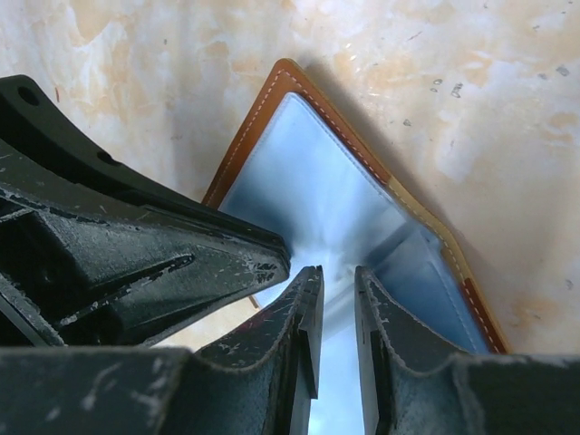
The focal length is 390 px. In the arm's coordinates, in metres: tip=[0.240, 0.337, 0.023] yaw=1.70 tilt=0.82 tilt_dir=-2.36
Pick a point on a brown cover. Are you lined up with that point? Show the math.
Brown cover: pixel (286, 81)
Going straight down, the gripper lands at: (343, 270)
Error right in the picture ≈ -0.022 m
Error up in the picture ≈ 0.070 m
Picture right, in the arm's axes = (cos(yaw), sin(yaw)) = (cos(1.70), sin(1.70)) = (-0.129, 0.992)
Picture up, in the arm's axes = (-sin(yaw), cos(yaw)) = (-0.992, -0.129)
Move = error right × picture right + error up × picture up = -0.022 × (-0.129, 0.992) + 0.070 × (-0.992, -0.129) = (-0.067, -0.031) m
New position = tip + move = (0.240, 0.337) + (-0.067, -0.031) = (0.173, 0.306) m
Distance to move = √((-0.067)² + (-0.031)²) = 0.074 m
Lined up (within 0.02 m)? 0.074 ≥ 0.02, so no
